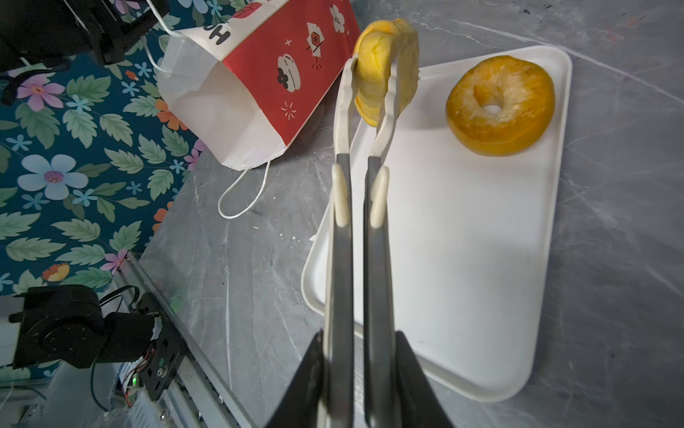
> To tow the orange-brown pastry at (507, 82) closer to the centre of the photo, which side of it should the rope be tied to, left or right?
left
> If the orange-brown pastry were slid sideways to the nearer side edge of the photo, which edge would it reach, right or left?
right
